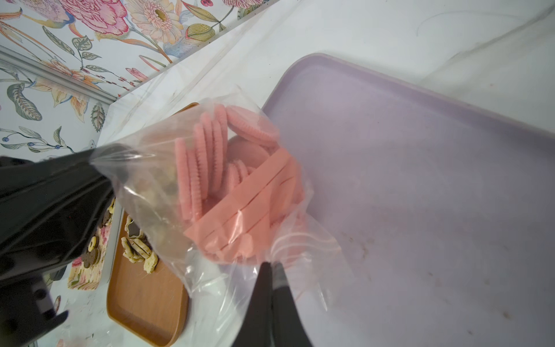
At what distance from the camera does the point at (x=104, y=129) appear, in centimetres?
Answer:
Around 67.6 centimetres
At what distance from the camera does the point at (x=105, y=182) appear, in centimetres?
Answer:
Around 10.1 centimetres
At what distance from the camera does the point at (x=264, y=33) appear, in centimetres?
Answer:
Around 27.4 centimetres
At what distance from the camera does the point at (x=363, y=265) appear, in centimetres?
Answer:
Around 13.5 centimetres
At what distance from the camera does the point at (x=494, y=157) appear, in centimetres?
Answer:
Around 11.0 centimetres
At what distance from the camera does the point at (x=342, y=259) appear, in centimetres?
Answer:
Around 14.3 centimetres
